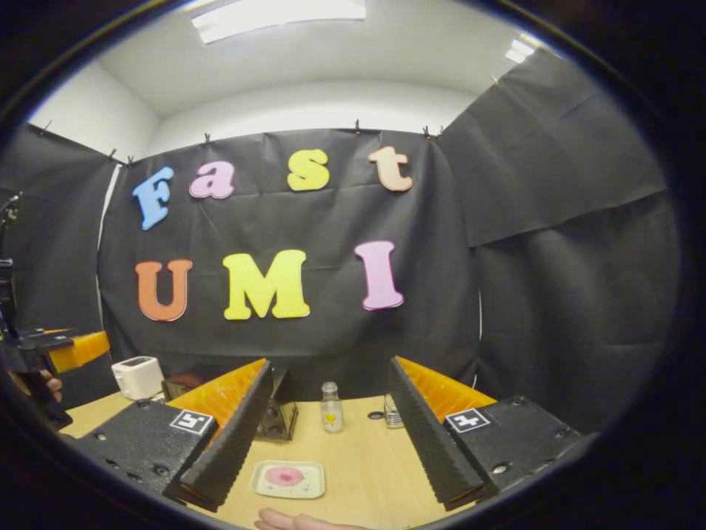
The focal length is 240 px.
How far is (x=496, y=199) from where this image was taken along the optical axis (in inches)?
31.61

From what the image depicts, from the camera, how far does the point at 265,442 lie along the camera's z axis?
448 mm

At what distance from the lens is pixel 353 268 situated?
37.43 inches

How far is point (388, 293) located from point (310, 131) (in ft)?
3.253

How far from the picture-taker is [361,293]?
3.071 feet

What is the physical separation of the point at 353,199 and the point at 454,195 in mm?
508

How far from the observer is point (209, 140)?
935mm

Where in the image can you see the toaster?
(137,377)

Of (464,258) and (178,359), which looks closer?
(178,359)

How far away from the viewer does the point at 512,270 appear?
29.73 inches

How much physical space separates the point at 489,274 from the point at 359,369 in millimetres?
704

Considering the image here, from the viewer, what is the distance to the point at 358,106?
1136 millimetres

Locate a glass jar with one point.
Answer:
(393,416)

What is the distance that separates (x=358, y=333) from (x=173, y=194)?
3.693ft

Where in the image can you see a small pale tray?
(288,479)

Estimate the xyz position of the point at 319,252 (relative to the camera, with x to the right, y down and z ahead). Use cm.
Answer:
(-13.4, -5.6, 94.6)

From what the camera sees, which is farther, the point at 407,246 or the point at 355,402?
the point at 407,246

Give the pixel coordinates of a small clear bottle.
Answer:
[332,407]

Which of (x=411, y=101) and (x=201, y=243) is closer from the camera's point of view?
(x=201, y=243)

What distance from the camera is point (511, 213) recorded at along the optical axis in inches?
28.76

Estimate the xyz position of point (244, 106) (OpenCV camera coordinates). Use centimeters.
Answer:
(-67.2, -121.3, 109.6)
